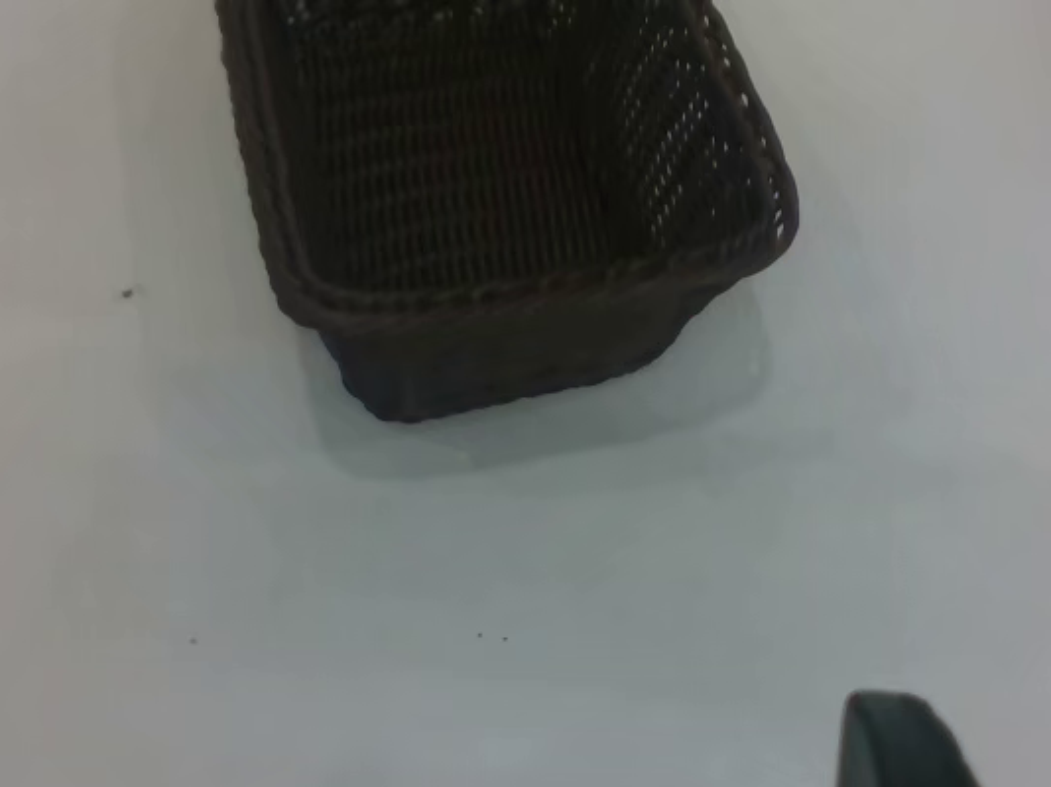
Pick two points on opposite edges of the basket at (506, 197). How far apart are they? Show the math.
Physical span ≈ 20.1 cm
Opposite edges: (256, 223), (771, 120)
Apparent span = √((771 - 256)² + (223 - 120)²) = 525 px
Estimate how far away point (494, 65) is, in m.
0.617
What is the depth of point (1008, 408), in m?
0.528
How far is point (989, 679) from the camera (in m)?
0.464
